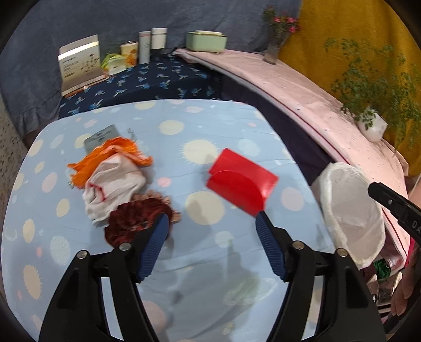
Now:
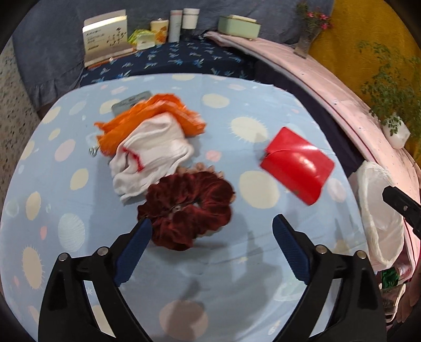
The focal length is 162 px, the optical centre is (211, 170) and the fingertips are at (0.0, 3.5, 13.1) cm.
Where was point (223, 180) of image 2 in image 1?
[165, 204]
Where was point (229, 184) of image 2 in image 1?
[169, 207]
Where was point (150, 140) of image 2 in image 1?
[109, 176]
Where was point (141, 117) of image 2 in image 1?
[99, 159]
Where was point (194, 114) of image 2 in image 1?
[138, 152]
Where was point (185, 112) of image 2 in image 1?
[129, 152]
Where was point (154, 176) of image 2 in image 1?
[115, 203]
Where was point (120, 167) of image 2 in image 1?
[89, 198]
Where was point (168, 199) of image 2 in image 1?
[123, 221]
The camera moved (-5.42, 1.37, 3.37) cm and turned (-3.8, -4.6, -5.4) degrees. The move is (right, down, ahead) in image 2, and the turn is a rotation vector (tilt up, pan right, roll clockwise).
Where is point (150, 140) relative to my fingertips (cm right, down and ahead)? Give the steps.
Match in image 1: (109, 176)
Lens distortion: too large to triangulate
Estimated depth ≈ 15.5 cm
Right of the camera ≈ -6.2 cm
Down from the camera ≈ -3.1 cm
From the fingertips = (right, down, depth) - fingertips = (-6.2, -3.1, 15.5) - (0.0, 3.5, 13.1) = (-6.2, -6.6, 2.4) cm
Between the fingers? no
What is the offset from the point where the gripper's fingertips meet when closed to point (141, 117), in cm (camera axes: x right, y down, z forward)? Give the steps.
Match in image 1: (99, 159)
Lens distortion: too large to triangulate
Estimated depth ≈ 13.7 cm
Right of the camera ≈ -6.5 cm
Down from the camera ≈ -5.0 cm
From the fingertips = (right, down, depth) - fingertips = (-6.5, -5.0, 13.7) - (0.0, 3.5, 13.1) = (-6.5, -8.5, 0.6) cm
Between the fingers? no
